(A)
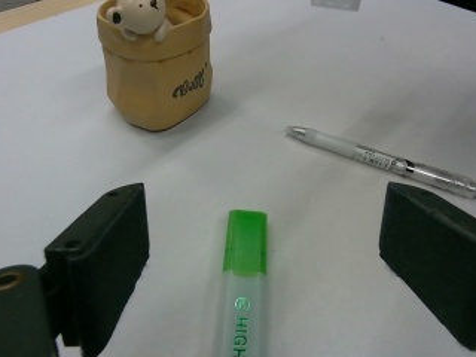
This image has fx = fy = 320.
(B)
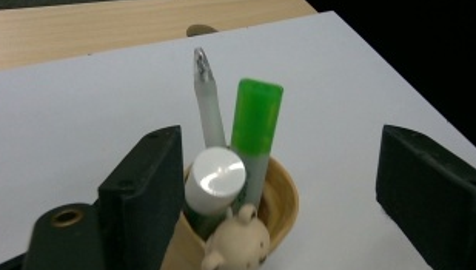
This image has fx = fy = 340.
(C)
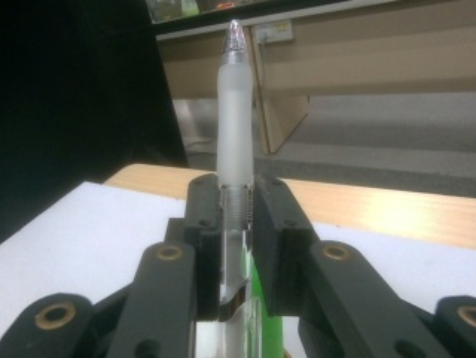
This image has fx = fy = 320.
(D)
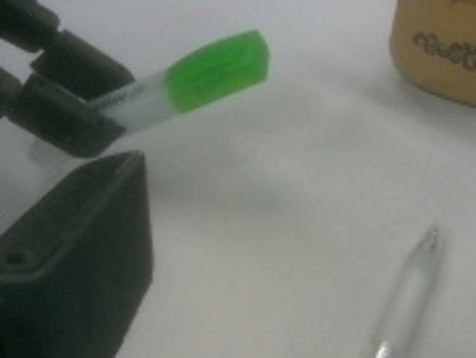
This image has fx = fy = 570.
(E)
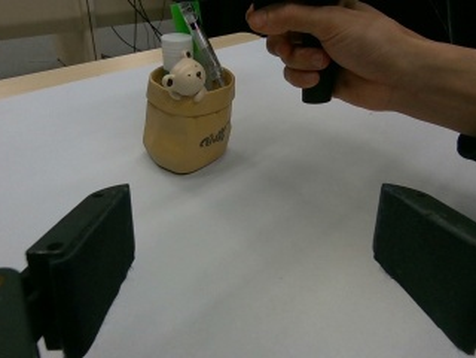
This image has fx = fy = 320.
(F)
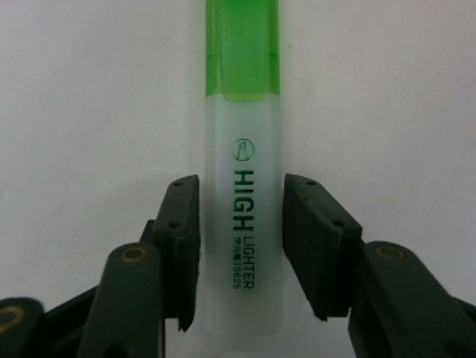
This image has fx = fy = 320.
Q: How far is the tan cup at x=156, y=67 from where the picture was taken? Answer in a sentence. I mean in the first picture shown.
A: The camera is 21.3 centimeters from the tan cup at x=156, y=67.
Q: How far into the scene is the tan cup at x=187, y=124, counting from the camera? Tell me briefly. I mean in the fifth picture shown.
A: Looks like 26.5 centimeters.
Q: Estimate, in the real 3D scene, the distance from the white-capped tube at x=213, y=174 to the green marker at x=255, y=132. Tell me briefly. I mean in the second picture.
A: Estimated: 3.8 centimeters.
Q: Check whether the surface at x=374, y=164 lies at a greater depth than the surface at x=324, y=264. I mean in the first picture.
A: Yes
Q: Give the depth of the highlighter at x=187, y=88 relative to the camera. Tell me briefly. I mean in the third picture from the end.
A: Depth: 23.0 centimeters.
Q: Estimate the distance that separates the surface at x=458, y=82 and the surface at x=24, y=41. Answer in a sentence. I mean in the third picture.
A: It's about 158.5 centimeters.
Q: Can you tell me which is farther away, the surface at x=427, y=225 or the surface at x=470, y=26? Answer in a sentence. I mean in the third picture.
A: The surface at x=470, y=26, it's more distant.
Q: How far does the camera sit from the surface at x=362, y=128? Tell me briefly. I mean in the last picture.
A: Somewhere near 11.7 centimeters.
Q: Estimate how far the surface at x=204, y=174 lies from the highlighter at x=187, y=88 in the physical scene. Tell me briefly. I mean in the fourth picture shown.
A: Straight line: 5.6 centimeters.
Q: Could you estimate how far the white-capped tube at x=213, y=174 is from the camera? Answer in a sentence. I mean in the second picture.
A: The white-capped tube at x=213, y=174 sits about 15.7 centimeters away.
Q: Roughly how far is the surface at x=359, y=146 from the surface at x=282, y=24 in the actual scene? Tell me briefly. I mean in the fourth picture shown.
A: ~12.2 centimeters
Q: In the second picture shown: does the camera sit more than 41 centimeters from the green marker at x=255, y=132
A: No
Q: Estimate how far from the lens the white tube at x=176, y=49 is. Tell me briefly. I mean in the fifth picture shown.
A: 24.8 centimeters, roughly.
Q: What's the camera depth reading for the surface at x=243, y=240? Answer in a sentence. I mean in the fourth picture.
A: The depth is 24.1 centimeters.
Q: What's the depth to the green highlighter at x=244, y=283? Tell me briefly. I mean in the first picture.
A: Looks like 16.9 centimeters.
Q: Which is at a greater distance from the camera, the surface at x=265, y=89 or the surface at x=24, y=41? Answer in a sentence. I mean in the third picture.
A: The surface at x=265, y=89 is further away.
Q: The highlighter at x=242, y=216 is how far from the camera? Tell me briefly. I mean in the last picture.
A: Close to 10.0 centimeters.
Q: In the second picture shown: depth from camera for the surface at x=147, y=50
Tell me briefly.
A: Approximately 34.6 centimeters.
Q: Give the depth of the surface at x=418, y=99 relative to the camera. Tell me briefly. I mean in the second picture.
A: Looks like 47.2 centimeters.
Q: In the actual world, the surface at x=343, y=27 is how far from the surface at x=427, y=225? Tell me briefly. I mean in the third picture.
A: Best guess: 131.0 centimeters.
